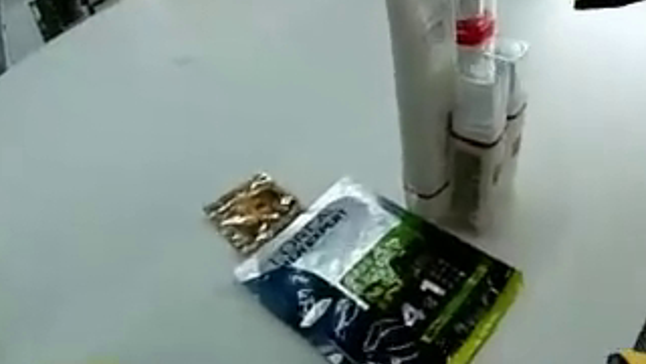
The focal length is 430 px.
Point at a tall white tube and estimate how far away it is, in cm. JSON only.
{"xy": [416, 69], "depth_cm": 20.9}
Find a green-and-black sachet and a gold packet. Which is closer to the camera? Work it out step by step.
Green-and-black sachet: at (386, 292), depth: about 25.8 cm
Gold packet: at (251, 211), depth: about 32.8 cm
Compare the depths: 25.8 < 32.8
Answer: green-and-black sachet
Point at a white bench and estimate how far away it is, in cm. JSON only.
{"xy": [164, 150], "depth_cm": 40.6}
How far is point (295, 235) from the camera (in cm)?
30.3
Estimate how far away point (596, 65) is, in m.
0.420
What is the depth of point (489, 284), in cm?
25.2
